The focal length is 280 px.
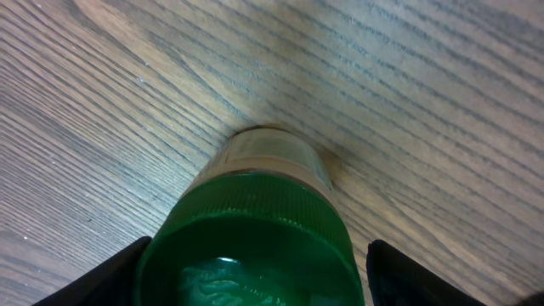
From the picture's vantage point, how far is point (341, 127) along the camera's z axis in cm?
14.5

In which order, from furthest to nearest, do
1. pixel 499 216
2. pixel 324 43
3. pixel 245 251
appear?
pixel 499 216, pixel 324 43, pixel 245 251

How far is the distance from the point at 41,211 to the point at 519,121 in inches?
11.01

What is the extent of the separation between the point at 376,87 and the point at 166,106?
0.110m

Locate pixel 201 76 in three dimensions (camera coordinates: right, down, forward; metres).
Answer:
(-0.035, -0.039, 0.142)

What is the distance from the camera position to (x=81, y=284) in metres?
0.061

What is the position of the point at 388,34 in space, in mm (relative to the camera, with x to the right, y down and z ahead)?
(56, -56, 130)

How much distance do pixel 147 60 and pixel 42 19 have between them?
0.184ft

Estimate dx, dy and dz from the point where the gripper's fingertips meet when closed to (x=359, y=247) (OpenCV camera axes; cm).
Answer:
(5.5, 2.3, 7.1)

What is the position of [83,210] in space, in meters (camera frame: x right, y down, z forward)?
(-0.117, 0.037, 0.172)

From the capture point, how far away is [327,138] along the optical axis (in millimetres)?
147

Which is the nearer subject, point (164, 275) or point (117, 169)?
point (164, 275)

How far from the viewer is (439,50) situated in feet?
0.427

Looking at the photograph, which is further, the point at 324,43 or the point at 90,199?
the point at 90,199

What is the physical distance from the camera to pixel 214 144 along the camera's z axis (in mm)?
152

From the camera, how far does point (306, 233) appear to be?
75mm

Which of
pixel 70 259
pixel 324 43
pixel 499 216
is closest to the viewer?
pixel 324 43

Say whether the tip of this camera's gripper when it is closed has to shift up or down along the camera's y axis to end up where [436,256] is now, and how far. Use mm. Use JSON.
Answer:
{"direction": "down", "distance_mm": 28}

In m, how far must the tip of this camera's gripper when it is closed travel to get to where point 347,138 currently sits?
0.078

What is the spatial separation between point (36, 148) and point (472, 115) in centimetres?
24.2

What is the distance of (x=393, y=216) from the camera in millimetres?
158

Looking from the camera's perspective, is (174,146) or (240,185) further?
(174,146)

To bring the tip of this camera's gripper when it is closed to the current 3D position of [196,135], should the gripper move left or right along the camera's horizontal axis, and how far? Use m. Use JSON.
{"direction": "left", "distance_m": 0.040}

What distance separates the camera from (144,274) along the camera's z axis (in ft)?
0.248

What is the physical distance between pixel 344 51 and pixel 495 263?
15.4 cm

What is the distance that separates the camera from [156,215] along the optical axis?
16.9 cm

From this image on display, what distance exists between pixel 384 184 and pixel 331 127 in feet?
0.146
